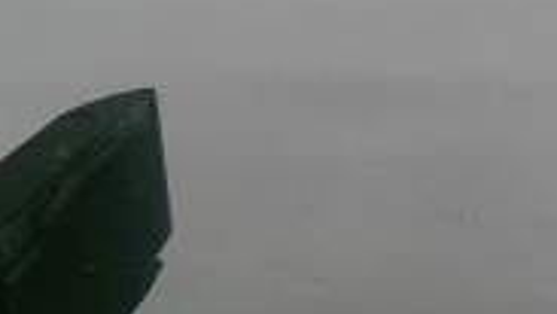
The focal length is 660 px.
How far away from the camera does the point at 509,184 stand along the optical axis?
0.476ft

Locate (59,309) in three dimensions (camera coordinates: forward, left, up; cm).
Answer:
(7.2, 2.1, -1.5)

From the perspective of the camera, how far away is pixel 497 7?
0.179 metres

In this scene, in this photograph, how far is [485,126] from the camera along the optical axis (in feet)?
0.509

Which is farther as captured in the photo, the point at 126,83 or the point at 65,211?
the point at 126,83

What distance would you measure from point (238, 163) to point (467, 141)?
0.176 ft

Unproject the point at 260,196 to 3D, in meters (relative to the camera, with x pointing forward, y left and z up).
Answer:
(0.149, 0.003, -0.008)

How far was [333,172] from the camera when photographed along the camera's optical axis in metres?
0.152

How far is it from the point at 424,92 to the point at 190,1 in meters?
0.071

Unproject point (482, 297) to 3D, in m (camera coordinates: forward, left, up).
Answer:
(0.131, -0.041, -0.028)

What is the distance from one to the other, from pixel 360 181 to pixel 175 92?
0.172 feet

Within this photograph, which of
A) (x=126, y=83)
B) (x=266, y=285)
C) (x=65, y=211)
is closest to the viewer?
(x=65, y=211)

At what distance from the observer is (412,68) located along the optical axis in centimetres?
16.8

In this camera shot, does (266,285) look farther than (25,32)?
No

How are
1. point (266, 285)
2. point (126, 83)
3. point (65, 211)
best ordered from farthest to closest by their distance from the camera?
point (126, 83) → point (266, 285) → point (65, 211)

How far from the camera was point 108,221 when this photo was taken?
0.080 m

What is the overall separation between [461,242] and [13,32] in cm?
12.8

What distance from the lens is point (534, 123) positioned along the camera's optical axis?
155 mm

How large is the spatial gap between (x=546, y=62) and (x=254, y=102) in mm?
77

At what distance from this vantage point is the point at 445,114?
0.520 ft

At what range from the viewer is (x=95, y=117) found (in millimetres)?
86

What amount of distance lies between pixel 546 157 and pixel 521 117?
13 millimetres
